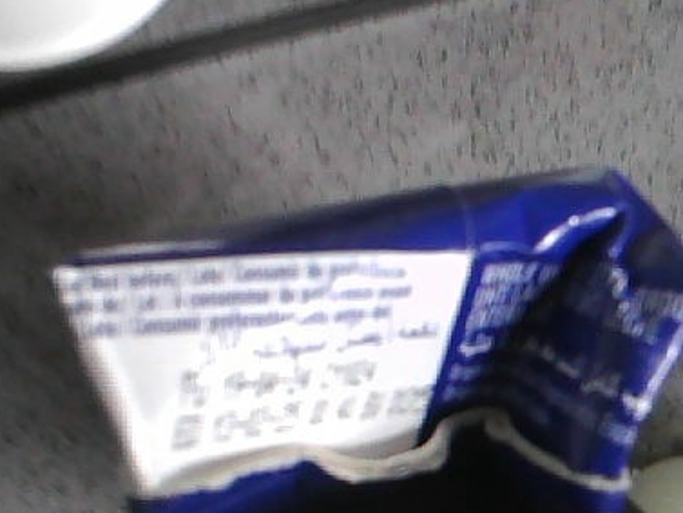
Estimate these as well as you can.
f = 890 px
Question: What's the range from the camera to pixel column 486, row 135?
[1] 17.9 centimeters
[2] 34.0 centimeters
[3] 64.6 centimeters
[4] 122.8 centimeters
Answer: [2] 34.0 centimeters

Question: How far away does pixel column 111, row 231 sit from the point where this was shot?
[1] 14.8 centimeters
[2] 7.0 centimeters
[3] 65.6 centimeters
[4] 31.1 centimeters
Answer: [4] 31.1 centimeters

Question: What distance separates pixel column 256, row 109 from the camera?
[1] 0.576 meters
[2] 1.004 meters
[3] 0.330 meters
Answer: [3] 0.330 meters

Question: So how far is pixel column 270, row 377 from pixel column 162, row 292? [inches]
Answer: 0.5 inches

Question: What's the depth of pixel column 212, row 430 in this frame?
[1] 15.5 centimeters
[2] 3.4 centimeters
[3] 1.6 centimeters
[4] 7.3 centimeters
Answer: [4] 7.3 centimeters

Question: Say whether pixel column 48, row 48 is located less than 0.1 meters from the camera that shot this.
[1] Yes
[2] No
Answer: [2] No

